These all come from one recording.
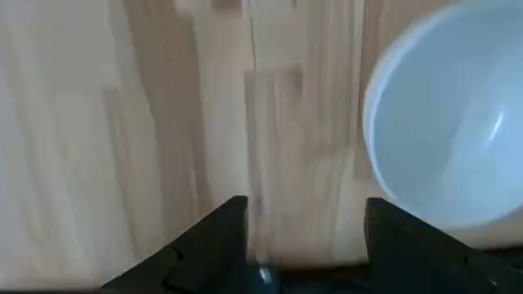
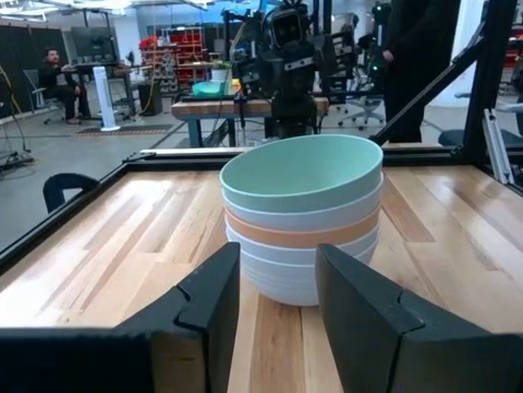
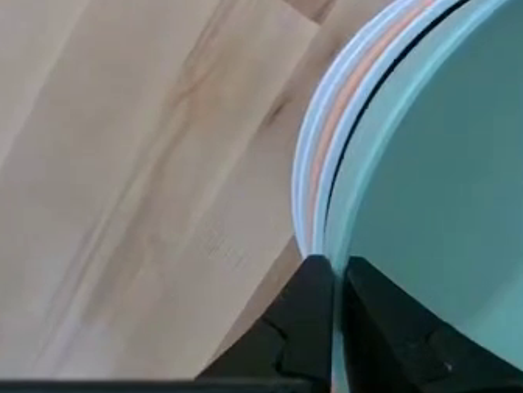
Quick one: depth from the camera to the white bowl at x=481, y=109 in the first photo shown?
Estimated at 303 mm.
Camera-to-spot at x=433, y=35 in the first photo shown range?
Somewhere near 245 mm.
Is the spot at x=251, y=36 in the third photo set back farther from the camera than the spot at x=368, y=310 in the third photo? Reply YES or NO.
YES.
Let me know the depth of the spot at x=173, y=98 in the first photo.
Somewhere near 287 mm.
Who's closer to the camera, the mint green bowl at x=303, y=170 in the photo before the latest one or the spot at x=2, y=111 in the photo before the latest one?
The mint green bowl at x=303, y=170 in the photo before the latest one is closer to the camera.
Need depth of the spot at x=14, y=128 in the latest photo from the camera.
It's about 225 mm away.
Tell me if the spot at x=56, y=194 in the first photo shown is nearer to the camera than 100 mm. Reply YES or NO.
NO.
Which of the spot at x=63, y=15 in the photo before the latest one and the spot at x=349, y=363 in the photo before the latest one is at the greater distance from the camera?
The spot at x=63, y=15 in the photo before the latest one is more distant.
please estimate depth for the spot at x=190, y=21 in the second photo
4415 mm from the camera.
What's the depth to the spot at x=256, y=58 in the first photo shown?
About 284 mm.
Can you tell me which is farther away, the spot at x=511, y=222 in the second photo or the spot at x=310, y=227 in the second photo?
The spot at x=511, y=222 in the second photo is farther.
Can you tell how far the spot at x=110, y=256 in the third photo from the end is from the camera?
Close to 328 mm.
